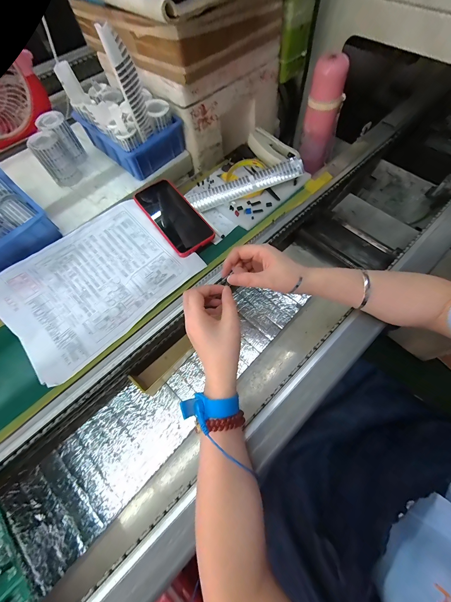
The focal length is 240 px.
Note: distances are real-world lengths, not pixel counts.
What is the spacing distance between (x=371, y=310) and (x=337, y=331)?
2.20 inches

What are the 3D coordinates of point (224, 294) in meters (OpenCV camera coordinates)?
(-0.001, -0.009, 0.305)

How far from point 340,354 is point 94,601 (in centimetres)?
39.5

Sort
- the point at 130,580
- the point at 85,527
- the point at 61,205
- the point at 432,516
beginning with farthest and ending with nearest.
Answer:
the point at 61,205 > the point at 85,527 > the point at 130,580 > the point at 432,516

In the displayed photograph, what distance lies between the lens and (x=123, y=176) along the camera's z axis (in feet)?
1.558

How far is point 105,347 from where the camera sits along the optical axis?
0.358 meters

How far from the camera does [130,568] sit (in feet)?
0.838

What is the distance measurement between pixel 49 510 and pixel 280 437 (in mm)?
385

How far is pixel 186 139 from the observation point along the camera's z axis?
1.566 feet

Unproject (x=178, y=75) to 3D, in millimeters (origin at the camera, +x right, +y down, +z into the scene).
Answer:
(-76, -365, 384)

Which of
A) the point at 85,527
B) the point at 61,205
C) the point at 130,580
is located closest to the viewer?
the point at 130,580

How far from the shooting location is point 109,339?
362 millimetres

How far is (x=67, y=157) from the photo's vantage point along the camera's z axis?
1.501ft

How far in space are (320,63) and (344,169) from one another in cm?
18.8

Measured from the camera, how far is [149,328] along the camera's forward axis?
0.376 metres

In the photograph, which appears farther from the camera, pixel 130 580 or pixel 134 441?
pixel 134 441

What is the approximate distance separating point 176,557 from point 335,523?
25.8 cm

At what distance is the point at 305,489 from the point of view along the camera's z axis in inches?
15.53

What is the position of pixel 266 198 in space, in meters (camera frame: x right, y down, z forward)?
(0.080, -0.198, 0.460)

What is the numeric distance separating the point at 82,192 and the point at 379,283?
53.9cm

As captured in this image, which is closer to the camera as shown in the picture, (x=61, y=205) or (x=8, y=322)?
(x=8, y=322)

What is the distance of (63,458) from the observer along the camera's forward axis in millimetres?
397
